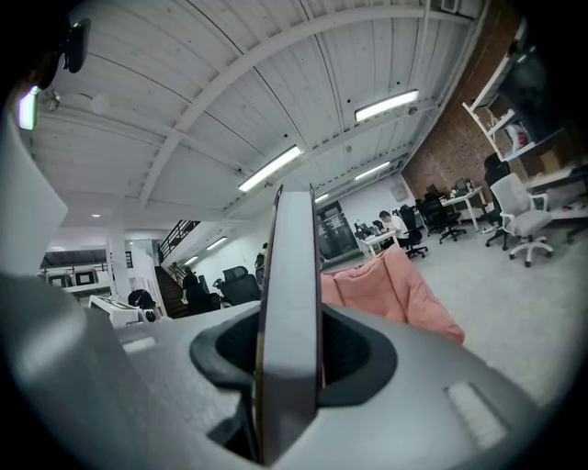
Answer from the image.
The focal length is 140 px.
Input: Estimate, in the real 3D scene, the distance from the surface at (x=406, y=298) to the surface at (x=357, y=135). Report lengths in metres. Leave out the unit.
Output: 2.96
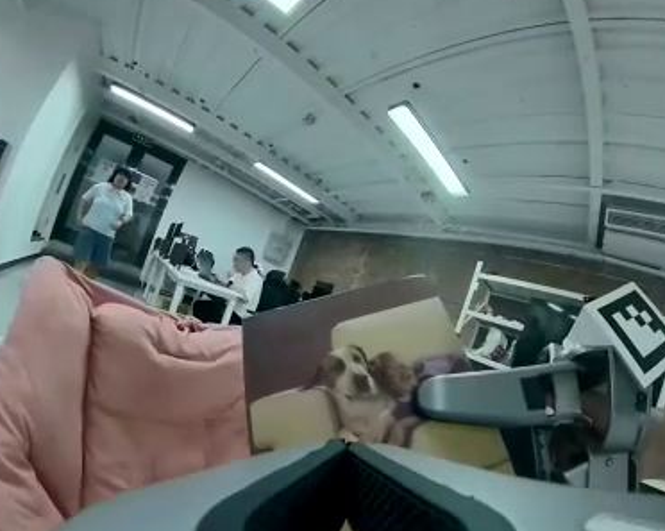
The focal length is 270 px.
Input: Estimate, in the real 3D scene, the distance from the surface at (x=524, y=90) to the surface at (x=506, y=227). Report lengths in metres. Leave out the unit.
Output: 2.17
